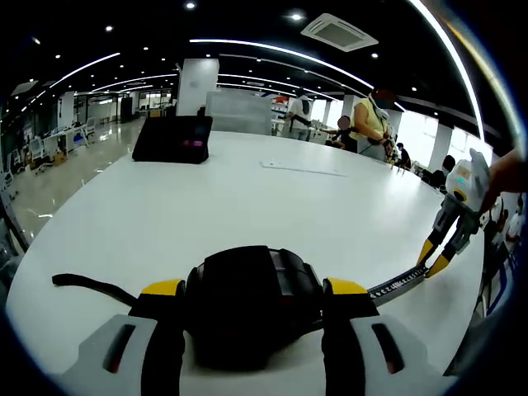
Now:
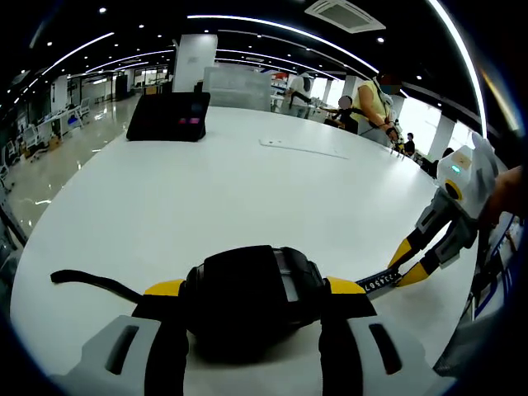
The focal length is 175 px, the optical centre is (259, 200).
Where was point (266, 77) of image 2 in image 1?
[267, 102]
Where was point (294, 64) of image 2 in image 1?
[294, 87]
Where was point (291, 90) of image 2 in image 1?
[291, 113]
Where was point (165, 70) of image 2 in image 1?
[169, 94]
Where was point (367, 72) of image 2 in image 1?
[364, 89]
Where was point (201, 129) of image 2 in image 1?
[204, 152]
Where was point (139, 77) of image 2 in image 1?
[144, 100]
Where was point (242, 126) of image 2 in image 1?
[244, 149]
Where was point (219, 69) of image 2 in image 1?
[220, 94]
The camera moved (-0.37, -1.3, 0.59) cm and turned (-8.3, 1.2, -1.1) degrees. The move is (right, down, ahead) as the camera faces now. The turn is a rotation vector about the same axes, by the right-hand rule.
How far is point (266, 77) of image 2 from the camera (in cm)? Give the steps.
In image 1: (267, 102)
Lens distortion: too large to triangulate
Estimated depth ≈ 99.1 cm
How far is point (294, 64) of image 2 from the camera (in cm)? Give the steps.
In image 1: (294, 87)
Lens distortion: too large to triangulate
Estimated depth ≈ 523.1 cm
